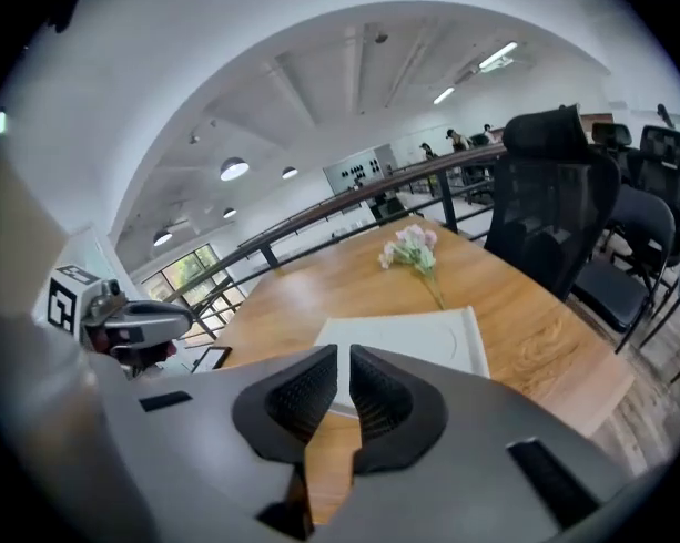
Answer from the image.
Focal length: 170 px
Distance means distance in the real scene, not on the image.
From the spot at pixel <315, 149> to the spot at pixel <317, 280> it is 569.7 centimeters.
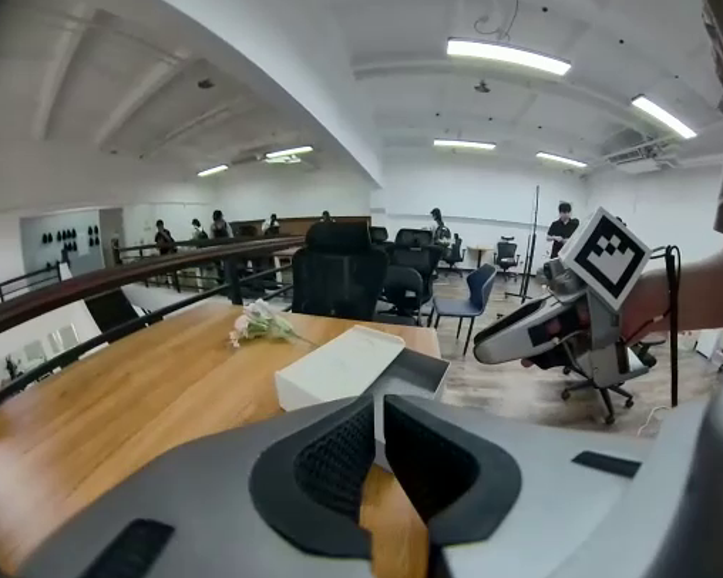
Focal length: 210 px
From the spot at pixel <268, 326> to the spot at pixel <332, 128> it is 236.7 centimeters.
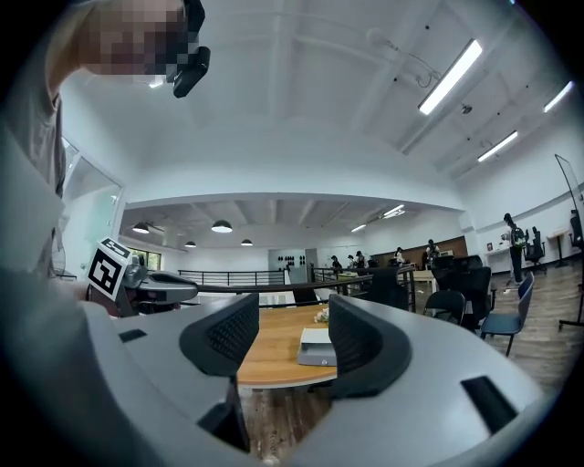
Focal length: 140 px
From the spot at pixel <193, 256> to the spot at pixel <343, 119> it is 781.3 centimeters.
